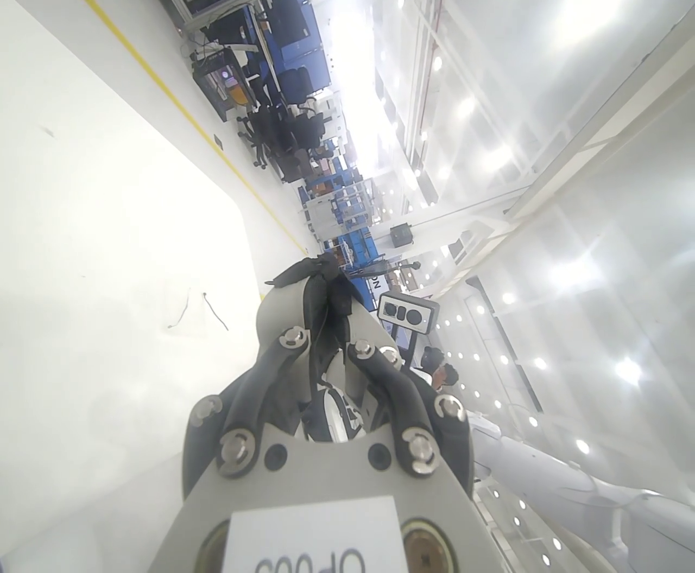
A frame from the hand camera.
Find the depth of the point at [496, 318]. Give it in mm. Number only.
5783

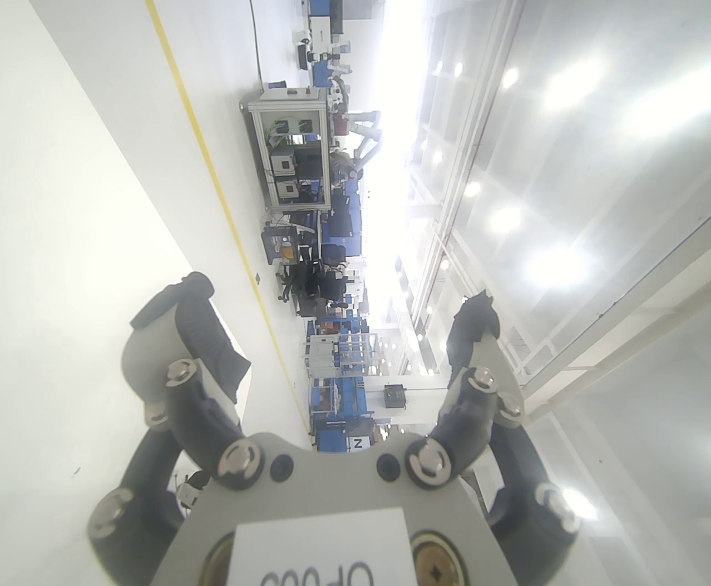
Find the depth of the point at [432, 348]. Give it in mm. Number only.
7453

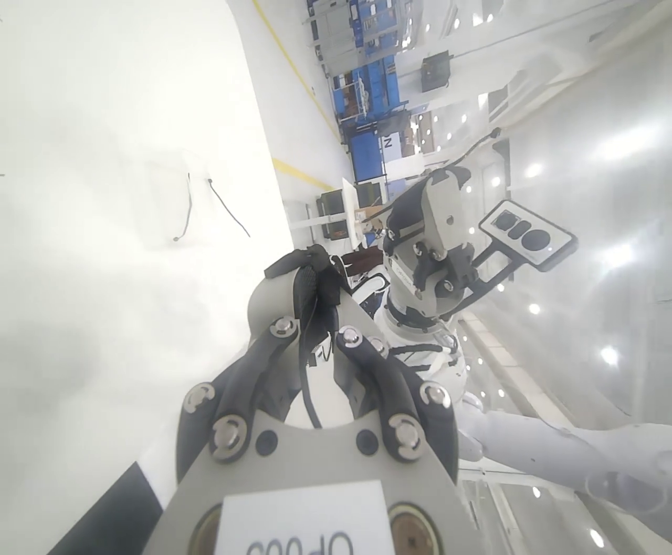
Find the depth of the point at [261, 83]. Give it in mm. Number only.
2106

